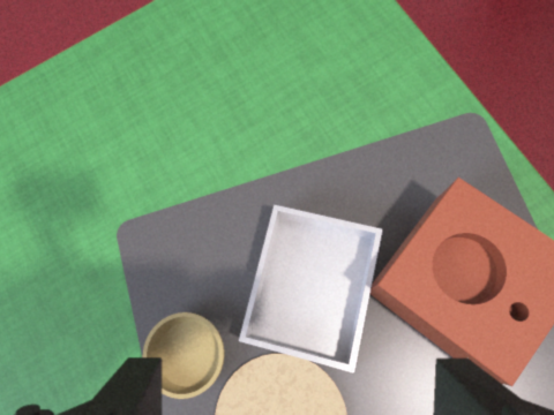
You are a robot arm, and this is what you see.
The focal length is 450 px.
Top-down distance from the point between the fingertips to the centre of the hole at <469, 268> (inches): 4.7 in
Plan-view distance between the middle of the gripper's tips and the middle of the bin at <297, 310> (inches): 1.9 in
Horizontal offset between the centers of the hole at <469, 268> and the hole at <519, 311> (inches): 1.5 in
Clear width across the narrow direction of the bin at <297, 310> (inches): 2.9 in
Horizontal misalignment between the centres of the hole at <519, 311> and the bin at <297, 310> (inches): 5.1 in
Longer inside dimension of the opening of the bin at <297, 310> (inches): 3.8 in
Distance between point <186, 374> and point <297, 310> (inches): 3.8 in
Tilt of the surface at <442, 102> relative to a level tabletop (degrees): 0 deg
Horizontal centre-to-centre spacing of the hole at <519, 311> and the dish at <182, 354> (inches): 8.9 in
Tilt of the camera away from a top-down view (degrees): 15 deg
